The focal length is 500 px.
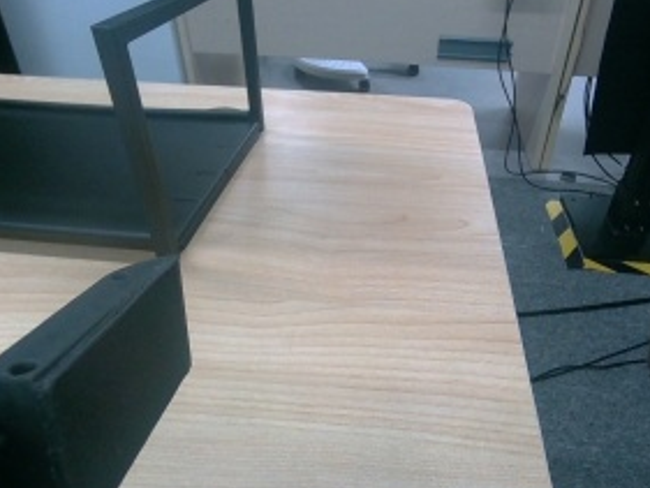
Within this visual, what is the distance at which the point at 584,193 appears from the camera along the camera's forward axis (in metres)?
1.553

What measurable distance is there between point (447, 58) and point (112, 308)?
1.624m

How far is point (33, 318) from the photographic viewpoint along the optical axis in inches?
12.16

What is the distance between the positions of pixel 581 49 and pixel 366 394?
5.077ft

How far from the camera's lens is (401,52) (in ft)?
5.100

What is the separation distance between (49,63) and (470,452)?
1.808 meters

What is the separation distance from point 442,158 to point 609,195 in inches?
53.87

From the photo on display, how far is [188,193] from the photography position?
39.3 cm

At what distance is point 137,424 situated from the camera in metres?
0.080

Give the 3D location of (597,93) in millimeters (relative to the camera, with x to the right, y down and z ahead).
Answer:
(722, -398, 1261)

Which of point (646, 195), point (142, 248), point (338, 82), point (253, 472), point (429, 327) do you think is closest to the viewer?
point (253, 472)

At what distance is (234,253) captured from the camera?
35.2cm

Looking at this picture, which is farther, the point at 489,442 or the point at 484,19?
the point at 484,19

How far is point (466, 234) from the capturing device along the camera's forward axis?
0.362m

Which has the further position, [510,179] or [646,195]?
[510,179]

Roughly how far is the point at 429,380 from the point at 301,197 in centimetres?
19.9

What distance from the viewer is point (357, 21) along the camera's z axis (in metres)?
1.534

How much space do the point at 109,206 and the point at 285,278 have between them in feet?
0.491

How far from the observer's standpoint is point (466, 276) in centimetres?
32.5

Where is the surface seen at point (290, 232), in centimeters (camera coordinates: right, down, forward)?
(-2.4, -0.8, 37.1)

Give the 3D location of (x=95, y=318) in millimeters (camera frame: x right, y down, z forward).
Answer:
(-32, 10, 74)

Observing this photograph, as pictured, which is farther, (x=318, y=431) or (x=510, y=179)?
(x=510, y=179)

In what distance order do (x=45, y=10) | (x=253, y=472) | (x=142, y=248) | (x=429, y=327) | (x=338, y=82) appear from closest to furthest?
(x=253, y=472) → (x=429, y=327) → (x=142, y=248) → (x=45, y=10) → (x=338, y=82)
